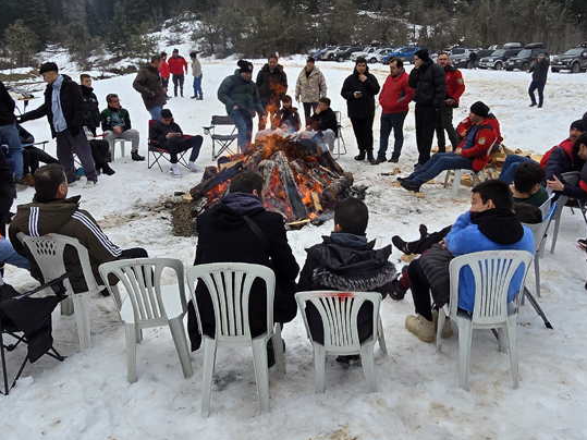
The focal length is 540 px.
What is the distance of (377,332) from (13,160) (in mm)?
6210

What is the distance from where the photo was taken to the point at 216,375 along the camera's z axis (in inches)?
144

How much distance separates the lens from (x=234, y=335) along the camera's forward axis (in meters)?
3.19

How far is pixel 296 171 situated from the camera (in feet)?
23.5

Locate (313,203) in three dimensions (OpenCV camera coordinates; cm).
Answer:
(27, -23, 693)

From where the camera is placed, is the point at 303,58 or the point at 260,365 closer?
the point at 260,365

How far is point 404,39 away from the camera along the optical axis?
49.2m

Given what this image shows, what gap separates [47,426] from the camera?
126 inches

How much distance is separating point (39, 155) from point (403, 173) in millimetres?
5618

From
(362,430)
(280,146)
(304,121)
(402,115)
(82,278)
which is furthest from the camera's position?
(304,121)

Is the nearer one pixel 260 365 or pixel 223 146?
pixel 260 365

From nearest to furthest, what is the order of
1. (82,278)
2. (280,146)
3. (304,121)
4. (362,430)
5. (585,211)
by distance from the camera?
(362,430)
(82,278)
(585,211)
(280,146)
(304,121)

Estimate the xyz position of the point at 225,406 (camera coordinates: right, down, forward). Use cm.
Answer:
(-39, 110, 331)

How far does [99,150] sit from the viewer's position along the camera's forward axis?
8.97m

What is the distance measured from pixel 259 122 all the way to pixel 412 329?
6.82m

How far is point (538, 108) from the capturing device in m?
14.4

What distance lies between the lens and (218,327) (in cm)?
315

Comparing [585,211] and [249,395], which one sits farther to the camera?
[585,211]

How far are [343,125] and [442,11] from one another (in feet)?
135

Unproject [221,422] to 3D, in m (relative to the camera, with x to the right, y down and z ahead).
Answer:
(-0.40, 1.14, 3.17)

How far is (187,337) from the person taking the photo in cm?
372

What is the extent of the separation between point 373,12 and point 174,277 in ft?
199

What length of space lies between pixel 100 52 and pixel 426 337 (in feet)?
187
